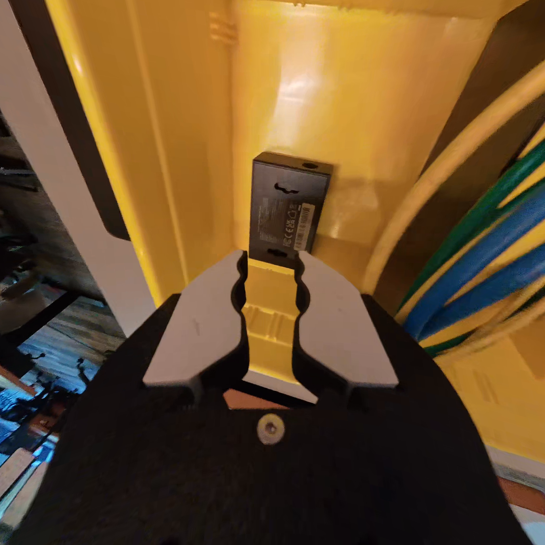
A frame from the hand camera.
Judging by eye, the spot at pixel <189, 273> is 6.5 inches from the camera.
The spot at pixel <421, 323> lies at roughly 3.2 inches from the camera.
The spot at pixel <520, 433> lies at roughly 5.9 inches from the camera.
How much farther the spot at pixel <517, 432> is than the spot at pixel <408, 72> from the camera: 1.0 inches.
The estimated depth of the spot at pixel <224, 175> from the camera is 6.8 inches.
The z-distance from the camera to the spot at pixel <422, 40> is 4.6 inches.
The vector from the spot at pixel <422, 40> to the spot at pixel <408, 72> has a length of 0.5 inches.
